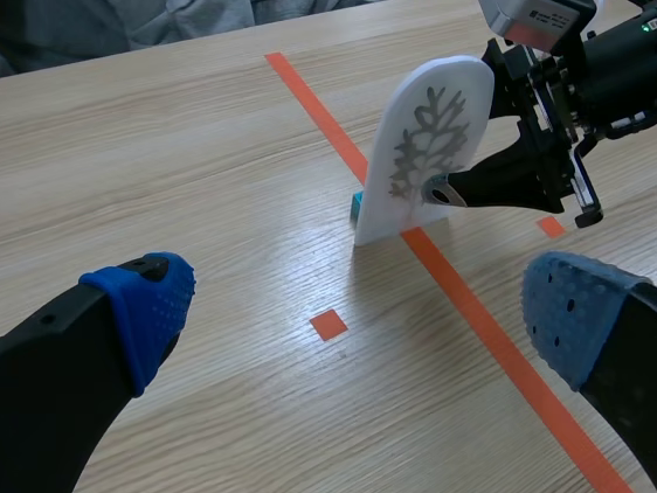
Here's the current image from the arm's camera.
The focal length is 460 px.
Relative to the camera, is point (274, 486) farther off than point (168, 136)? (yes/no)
No

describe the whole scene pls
A light wood-grain table has a long orange tape line running diagonally across it, plus small orange tape squares. A black robot gripper at the upper right holds a white rounded panel with a grey branching design, and a small teal object is partly hidden behind it. Two blue-tipped gripper fingers show at the left and right edges, and there's grey fabric at the top left.

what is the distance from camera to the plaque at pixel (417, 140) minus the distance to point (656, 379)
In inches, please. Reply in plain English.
It's 9 inches deeper.

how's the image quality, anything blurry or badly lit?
It's evenly lit and reasonably clear, with a soft glare on the tabletop near the middle.

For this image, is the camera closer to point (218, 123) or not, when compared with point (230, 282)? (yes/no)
No

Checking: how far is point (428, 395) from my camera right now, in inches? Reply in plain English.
Depth: 12 inches.

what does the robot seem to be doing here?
Another gripper seems to be holding or placing a white rounded panel upright on the table.

